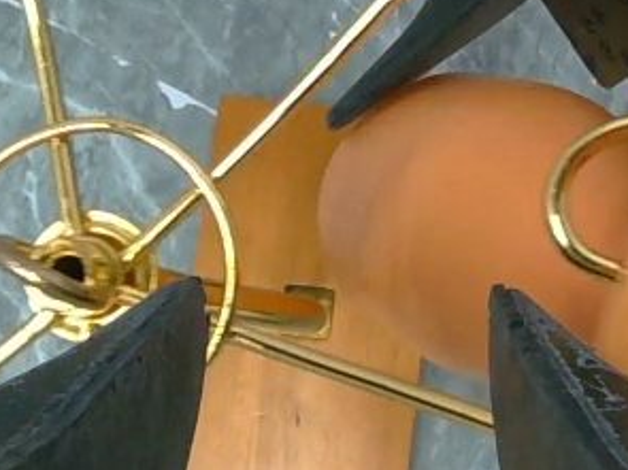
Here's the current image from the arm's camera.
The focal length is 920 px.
1. Find the distance between the spot at pixel (207, 9) and the camera.
0.510m
2. i need the depth for the spot at pixel (248, 364)
0.469m
3. Okay, how far behind the spot at pixel (373, 258) does the spot at pixel (15, 77) sit?
0.281m
4. What's the range from the camera to the spot at pixel (254, 166)?
0.478m
5. How far does the camera sit from the spot at pixel (288, 141)?
0.478m
6. Is the camera more than 0.4m away from the spot at pixel (239, 198)? True or false?
true
